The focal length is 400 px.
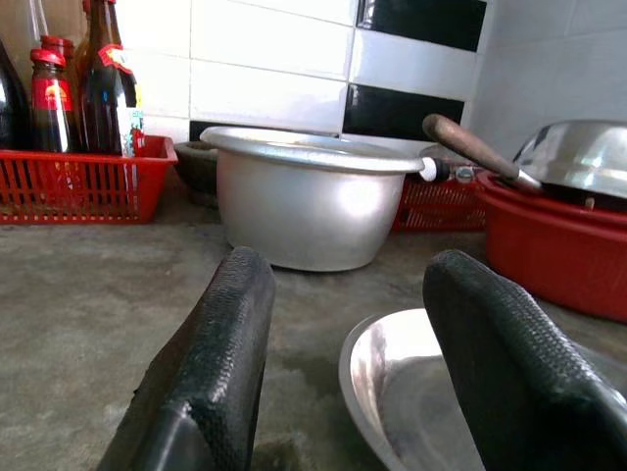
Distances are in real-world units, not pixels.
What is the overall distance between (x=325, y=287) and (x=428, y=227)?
28.5 cm

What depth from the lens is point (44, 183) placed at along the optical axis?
1.401 feet

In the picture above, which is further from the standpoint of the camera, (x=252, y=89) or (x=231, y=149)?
(x=252, y=89)

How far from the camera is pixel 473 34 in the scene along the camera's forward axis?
2.637 feet

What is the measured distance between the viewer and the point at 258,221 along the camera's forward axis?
383mm

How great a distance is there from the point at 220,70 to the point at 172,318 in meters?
0.504

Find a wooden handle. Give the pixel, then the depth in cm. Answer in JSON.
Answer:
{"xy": [475, 151], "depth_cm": 30.3}

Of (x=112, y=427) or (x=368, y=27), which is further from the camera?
(x=368, y=27)

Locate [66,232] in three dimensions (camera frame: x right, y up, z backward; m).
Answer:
(-0.272, -0.002, -0.432)

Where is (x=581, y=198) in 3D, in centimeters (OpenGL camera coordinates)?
(24.4, 2.9, -36.3)

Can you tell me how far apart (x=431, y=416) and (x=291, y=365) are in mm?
90

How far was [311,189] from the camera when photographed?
1.160 feet

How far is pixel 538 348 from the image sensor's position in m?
0.061

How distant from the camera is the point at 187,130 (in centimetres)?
67.9

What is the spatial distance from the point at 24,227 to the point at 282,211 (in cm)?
29.3

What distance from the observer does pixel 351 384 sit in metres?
0.203

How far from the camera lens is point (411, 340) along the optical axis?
27.3cm

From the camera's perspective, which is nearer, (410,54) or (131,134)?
(131,134)
